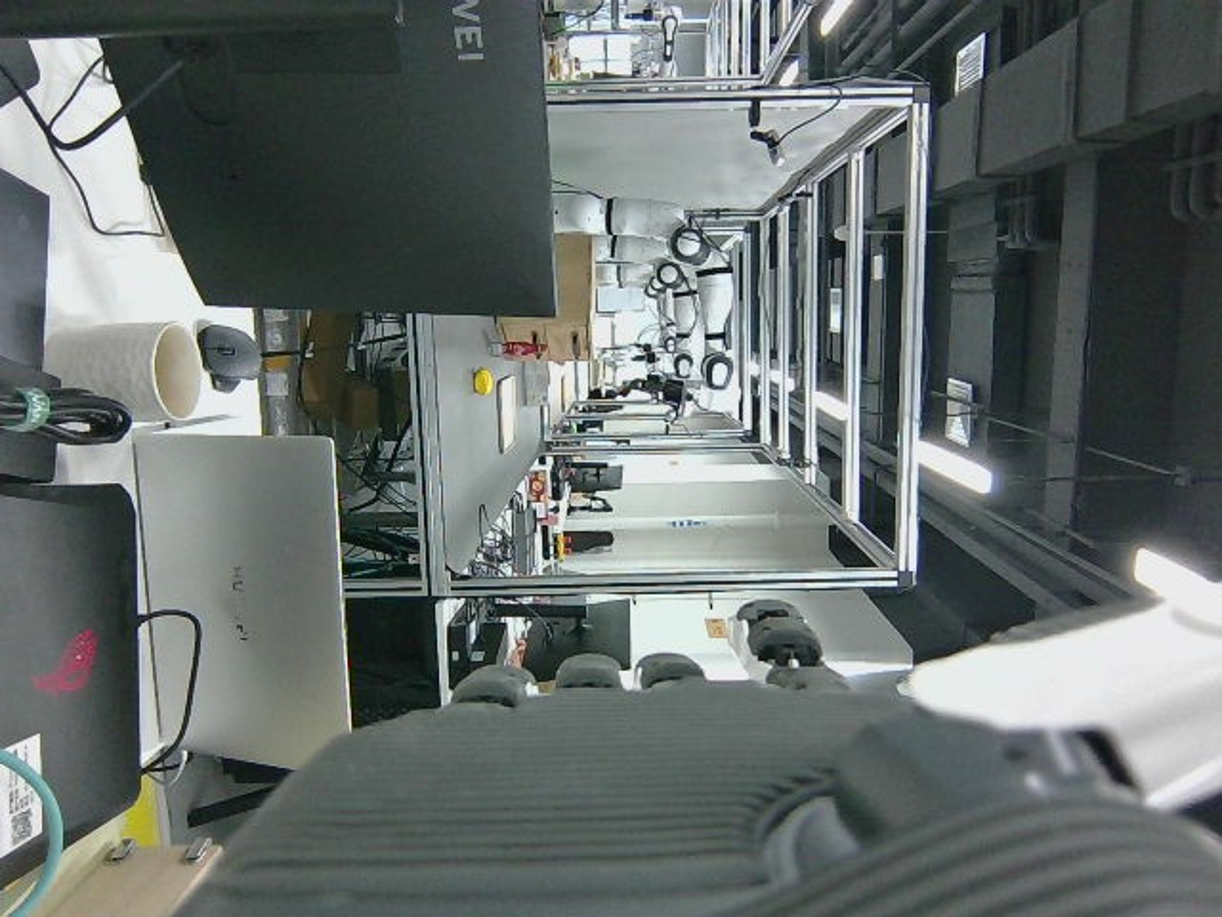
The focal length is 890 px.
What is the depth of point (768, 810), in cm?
8.8
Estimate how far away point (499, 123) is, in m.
0.670
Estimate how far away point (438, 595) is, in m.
1.781
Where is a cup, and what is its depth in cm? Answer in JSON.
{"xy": [142, 363], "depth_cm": 69.5}
